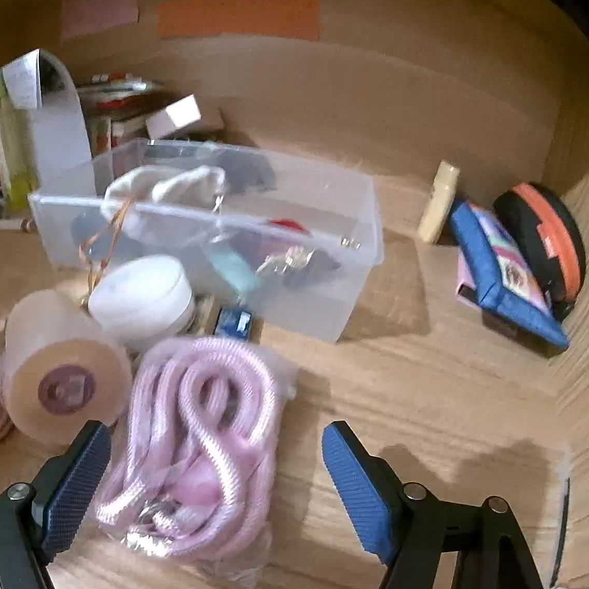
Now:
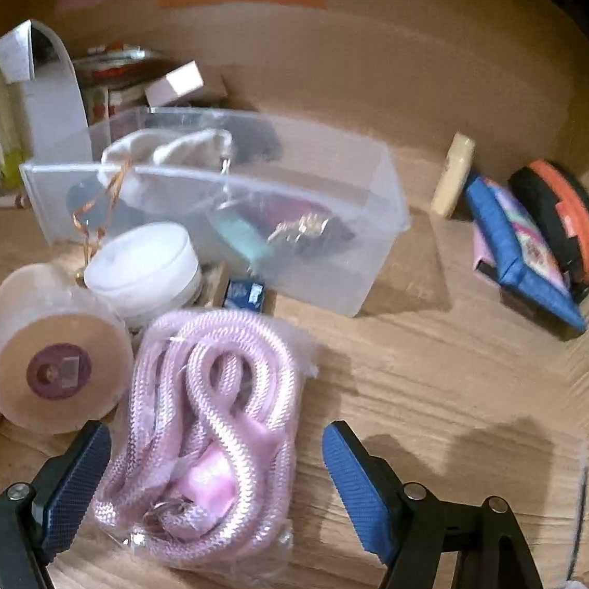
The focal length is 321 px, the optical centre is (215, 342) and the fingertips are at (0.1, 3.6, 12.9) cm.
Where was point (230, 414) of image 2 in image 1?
[216, 429]
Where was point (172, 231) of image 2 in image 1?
[168, 265]
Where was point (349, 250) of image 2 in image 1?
[333, 280]
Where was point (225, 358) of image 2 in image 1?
[213, 380]
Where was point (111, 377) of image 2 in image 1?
[113, 396]
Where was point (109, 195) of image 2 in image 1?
[112, 229]
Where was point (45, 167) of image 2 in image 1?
[53, 199]
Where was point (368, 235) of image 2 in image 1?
[351, 265]
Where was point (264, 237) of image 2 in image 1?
[253, 269]
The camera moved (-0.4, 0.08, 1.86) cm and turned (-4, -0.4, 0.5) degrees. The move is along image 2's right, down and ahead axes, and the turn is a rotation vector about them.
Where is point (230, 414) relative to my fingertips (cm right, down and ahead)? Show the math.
Same point in image 1: (216, 429)
Lens distortion: small
With the camera's turn undone = (216, 429) rotated by (4, 0.4, -0.5) degrees = (219, 405)
Parallax in x = 219 - 230 = -11 px
Pixels from centre = 219 - 215 = 4 px
Depth = (focal length * move right - pixels from centre * move ahead) / parallax = (321 * (-0.4) - 4 * 1.86) / (-11) = (-128.4 - 7.44) / (-11) = -135.84 / (-11) = 12.3 cm
Right of the camera = (x - centre x) * depth / focal length = (230 - 215) * 12.3 / 321 = 0.6 cm
Down from the camera = (y - centre y) * depth / focal length = (414 - 342) * 12.3 / 321 = 2.8 cm
Offset = (right, down, depth) - fingertips = (0.6, 2.8, 12.3) - (0.1, 3.6, 12.9) = (0.5, -0.8, -0.6) cm
Between the fingers? yes
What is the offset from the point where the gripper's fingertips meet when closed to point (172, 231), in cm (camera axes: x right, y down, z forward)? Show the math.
Same point in image 1: (168, 265)
Lens distortion: too large to triangulate
Depth by eye ≈ 17.3 cm
Right of the camera ≈ -2.4 cm
Down from the camera ≈ -6.3 cm
Offset = (right, down, depth) - fingertips = (-2.4, -6.3, 17.3) - (0.1, 3.6, 12.9) = (-2.5, -9.9, 4.4) cm
Between the fingers? no
